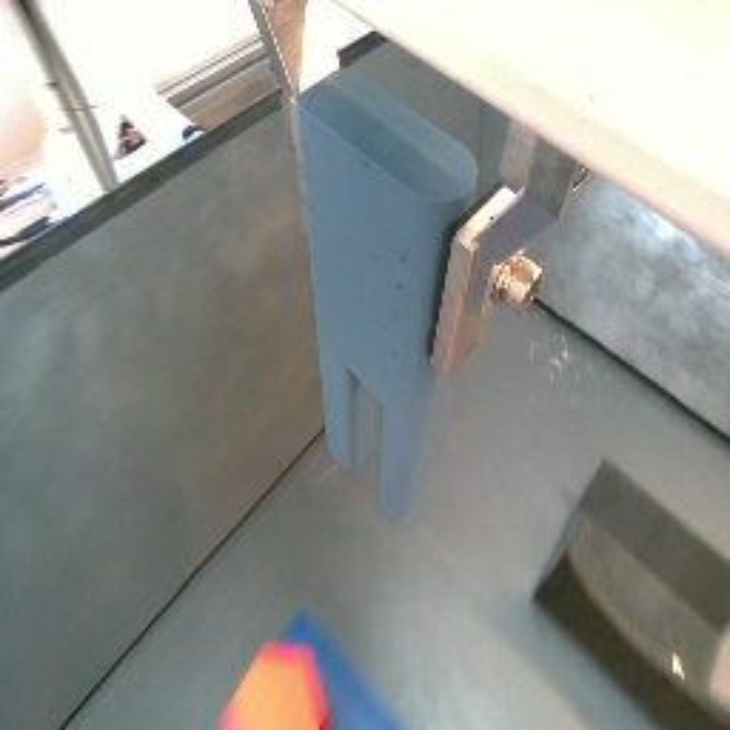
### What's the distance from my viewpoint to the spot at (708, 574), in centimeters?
Around 34.3 centimeters.

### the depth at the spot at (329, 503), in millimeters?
Around 399 millimeters.

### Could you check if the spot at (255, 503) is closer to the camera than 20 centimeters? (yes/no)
No.

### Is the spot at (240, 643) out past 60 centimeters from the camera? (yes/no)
No.

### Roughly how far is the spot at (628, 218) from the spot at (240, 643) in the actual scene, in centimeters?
Around 48.2 centimeters.

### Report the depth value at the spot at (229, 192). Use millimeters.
Around 377 millimeters.

